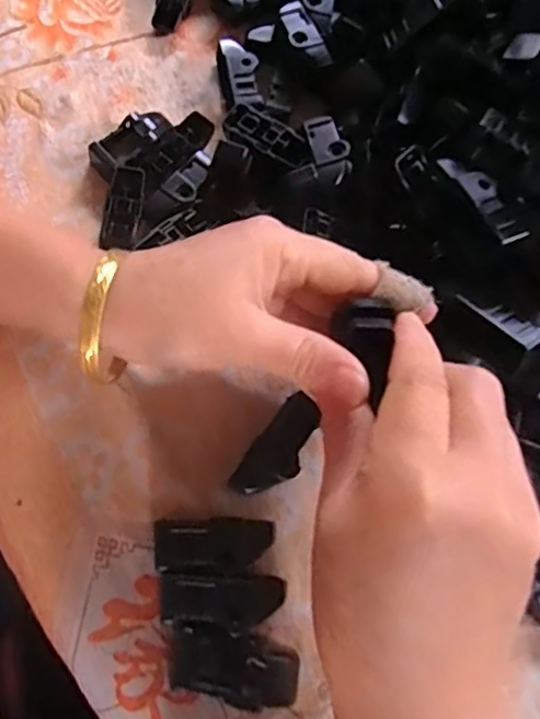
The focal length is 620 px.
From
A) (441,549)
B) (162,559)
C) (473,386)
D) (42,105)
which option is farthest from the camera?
(42,105)

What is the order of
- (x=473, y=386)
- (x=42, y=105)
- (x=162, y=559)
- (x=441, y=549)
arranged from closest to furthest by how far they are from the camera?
1. (x=441, y=549)
2. (x=473, y=386)
3. (x=162, y=559)
4. (x=42, y=105)

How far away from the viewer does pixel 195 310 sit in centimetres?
22.8

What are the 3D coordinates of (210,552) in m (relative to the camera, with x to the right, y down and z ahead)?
(-0.026, 0.073, 0.266)

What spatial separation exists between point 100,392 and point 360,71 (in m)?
0.213

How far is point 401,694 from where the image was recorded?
0.214 m

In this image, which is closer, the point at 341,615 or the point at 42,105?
the point at 341,615

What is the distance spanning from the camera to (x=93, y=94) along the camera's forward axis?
0.325m

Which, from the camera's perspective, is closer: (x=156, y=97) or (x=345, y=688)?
(x=345, y=688)

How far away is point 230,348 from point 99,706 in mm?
152

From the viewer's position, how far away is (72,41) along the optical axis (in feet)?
1.087

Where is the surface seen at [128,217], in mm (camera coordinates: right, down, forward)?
(-71, -72, 299)

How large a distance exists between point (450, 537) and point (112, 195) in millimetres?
208

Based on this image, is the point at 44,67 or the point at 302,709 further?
the point at 44,67

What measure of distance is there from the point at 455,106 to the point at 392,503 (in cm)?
19.6

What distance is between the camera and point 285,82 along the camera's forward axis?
33.0 cm

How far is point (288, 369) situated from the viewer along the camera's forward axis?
236 millimetres

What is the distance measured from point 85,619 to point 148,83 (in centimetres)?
27.2

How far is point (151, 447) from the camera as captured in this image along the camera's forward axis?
28.8cm

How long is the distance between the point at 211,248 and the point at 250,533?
0.117 meters

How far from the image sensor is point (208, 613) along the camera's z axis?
264 millimetres

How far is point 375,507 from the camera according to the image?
0.206 metres

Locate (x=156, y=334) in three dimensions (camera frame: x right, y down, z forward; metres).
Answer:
(-0.043, -0.010, 0.232)
